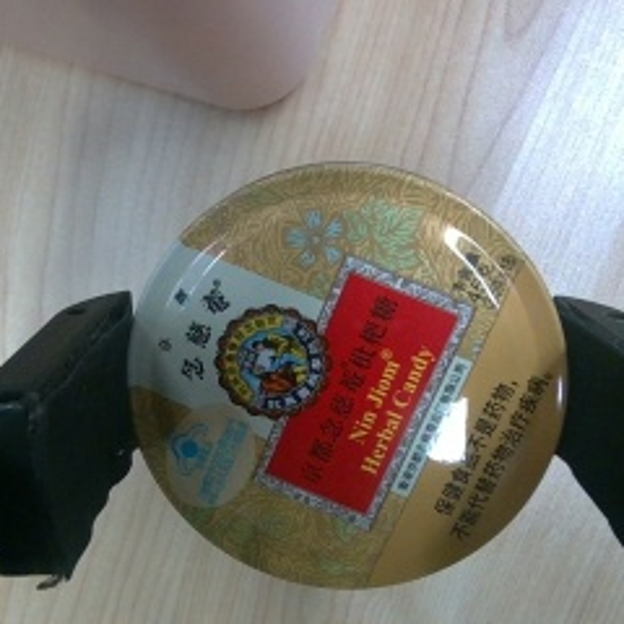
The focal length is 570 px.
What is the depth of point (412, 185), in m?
0.081
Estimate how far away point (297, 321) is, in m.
0.085
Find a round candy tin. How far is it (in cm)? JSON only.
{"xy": [349, 349], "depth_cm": 8.5}
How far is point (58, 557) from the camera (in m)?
0.071
